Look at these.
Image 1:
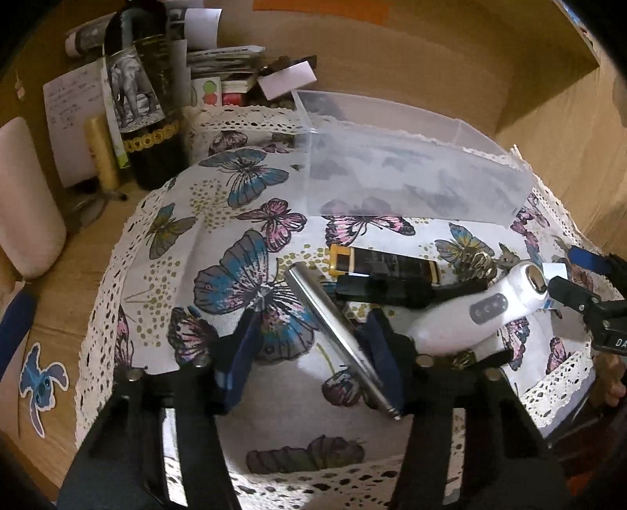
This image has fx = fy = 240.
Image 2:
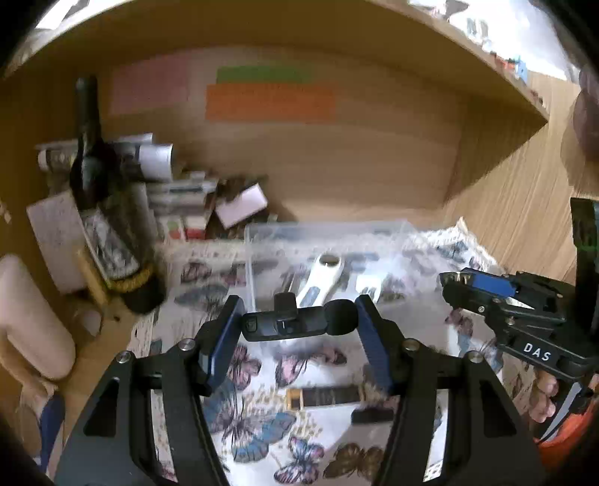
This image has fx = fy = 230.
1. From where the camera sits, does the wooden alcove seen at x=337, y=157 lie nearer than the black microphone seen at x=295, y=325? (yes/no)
no
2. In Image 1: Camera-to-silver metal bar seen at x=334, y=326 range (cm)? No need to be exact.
12
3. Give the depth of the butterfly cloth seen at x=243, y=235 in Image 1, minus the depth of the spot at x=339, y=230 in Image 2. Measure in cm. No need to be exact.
-17
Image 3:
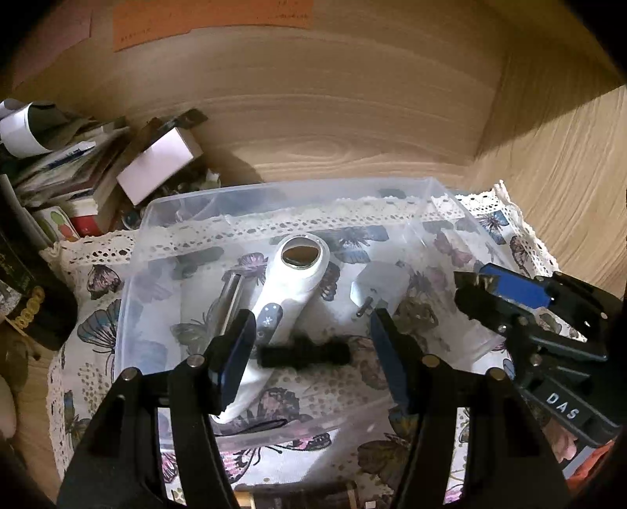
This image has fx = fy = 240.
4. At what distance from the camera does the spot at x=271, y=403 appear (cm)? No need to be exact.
13
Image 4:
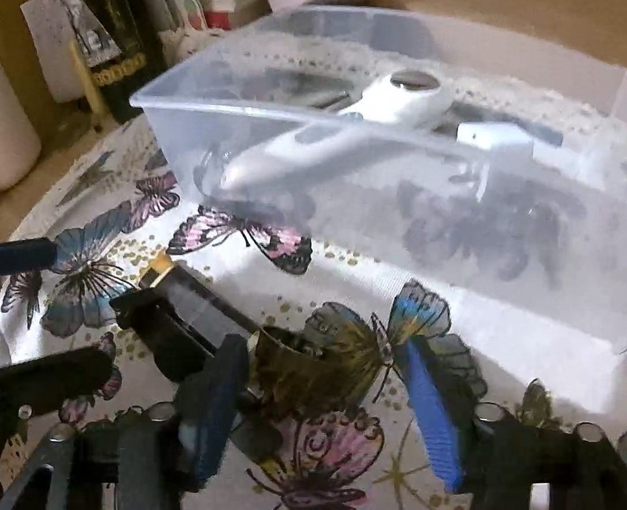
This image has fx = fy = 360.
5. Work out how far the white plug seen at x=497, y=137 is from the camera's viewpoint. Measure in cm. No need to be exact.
15
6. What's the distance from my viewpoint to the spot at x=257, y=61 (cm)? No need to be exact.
22
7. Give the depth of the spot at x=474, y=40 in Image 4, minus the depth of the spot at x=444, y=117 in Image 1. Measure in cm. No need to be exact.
-8
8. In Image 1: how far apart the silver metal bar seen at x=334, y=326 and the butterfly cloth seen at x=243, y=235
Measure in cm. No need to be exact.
9
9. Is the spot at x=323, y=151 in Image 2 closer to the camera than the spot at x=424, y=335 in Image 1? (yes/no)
no
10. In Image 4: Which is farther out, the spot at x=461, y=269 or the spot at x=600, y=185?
spot at x=600, y=185
